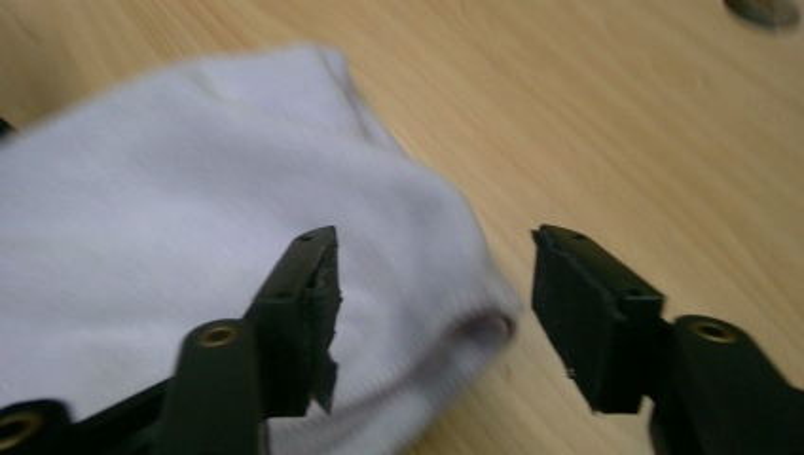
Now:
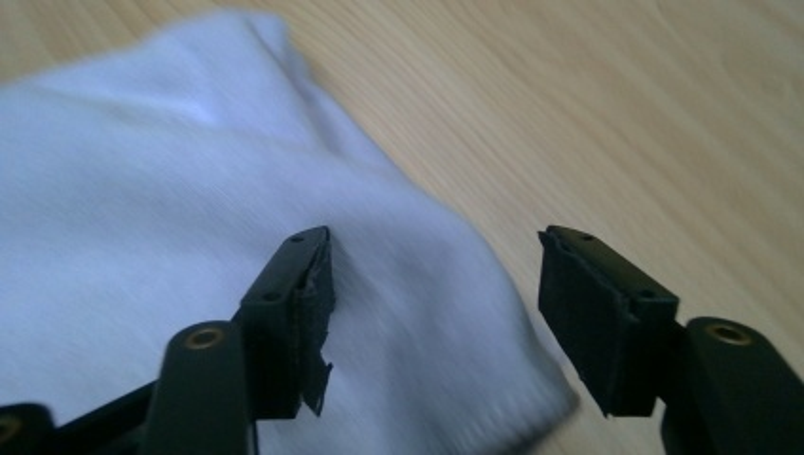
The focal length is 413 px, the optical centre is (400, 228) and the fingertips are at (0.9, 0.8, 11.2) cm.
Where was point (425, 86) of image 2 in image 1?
[434, 78]
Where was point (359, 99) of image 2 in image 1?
[386, 87]
